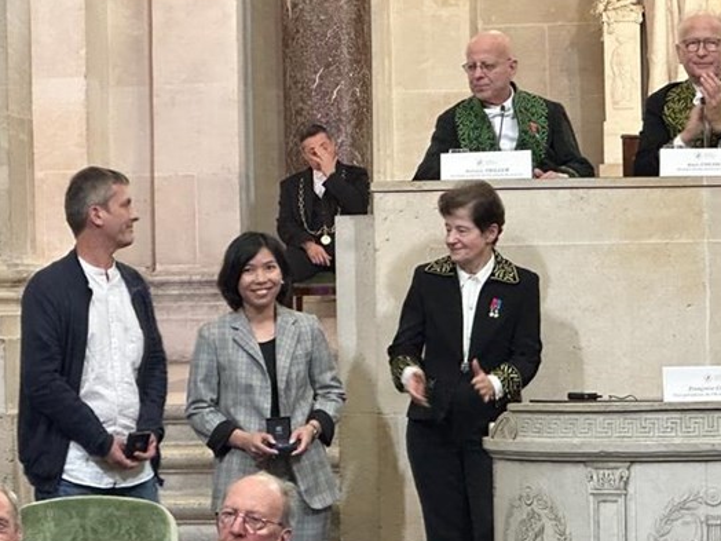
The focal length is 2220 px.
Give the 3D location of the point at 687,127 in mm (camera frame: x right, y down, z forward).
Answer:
(1229, -538, 8332)

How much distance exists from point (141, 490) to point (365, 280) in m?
1.66

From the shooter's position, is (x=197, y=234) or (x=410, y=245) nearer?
(x=410, y=245)

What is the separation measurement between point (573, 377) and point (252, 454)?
1.55m

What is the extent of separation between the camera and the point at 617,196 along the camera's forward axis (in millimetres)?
8452

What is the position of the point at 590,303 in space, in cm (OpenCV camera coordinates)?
(88, 13, 847)

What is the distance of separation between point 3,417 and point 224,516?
3209mm

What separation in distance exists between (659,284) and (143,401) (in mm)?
2137

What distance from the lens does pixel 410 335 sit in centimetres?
771

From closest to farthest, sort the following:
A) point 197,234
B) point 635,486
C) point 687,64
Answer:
point 635,486
point 687,64
point 197,234

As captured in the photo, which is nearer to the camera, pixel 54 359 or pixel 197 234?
pixel 54 359

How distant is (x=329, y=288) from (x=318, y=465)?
300 cm

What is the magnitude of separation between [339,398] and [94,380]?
2.82ft

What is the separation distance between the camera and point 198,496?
9103 millimetres

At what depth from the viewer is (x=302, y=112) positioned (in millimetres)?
12071

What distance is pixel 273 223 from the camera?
40.6ft

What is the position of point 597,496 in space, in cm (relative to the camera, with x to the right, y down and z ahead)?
(71, 67, 662)

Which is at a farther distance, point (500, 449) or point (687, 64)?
point (687, 64)

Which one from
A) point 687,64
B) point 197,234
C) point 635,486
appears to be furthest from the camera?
point 197,234

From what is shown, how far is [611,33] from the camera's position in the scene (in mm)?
12944

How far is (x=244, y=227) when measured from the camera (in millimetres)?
11888

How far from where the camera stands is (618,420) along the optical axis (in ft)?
21.9

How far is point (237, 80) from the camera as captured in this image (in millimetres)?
11784
